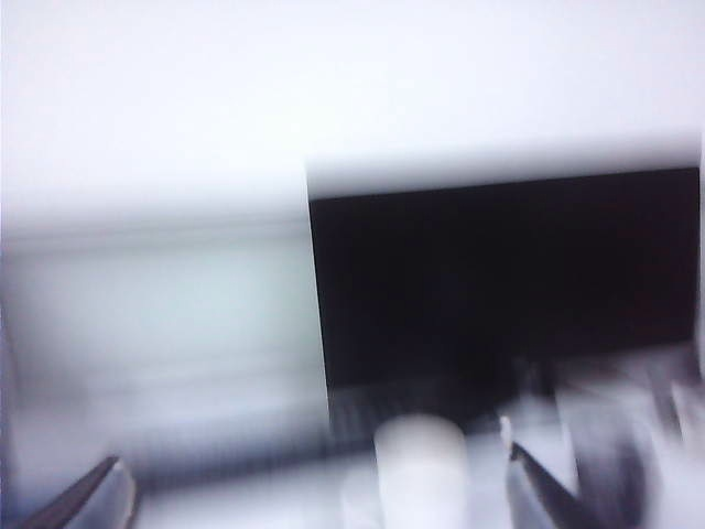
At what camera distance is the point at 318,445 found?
650 millimetres

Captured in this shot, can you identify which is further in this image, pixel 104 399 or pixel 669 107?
pixel 669 107

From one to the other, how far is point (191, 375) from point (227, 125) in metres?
0.36

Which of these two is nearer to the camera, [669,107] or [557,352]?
[557,352]

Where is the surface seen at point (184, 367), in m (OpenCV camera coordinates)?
(-0.259, 0.148, 0.732)

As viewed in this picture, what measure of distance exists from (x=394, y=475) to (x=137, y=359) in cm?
45.2

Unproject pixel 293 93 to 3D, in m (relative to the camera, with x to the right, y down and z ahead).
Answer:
(-0.095, -0.241, 0.698)

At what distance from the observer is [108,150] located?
666 millimetres

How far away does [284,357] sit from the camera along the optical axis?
754 mm

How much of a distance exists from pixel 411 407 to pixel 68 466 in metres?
0.49

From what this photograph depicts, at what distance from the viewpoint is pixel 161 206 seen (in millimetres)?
689

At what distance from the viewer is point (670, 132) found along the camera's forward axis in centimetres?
80.9

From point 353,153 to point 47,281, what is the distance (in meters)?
0.45

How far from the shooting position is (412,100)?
0.73m

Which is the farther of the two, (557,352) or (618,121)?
(618,121)

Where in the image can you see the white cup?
(419,464)

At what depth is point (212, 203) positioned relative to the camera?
2.297 feet

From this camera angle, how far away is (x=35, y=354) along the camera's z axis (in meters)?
0.69
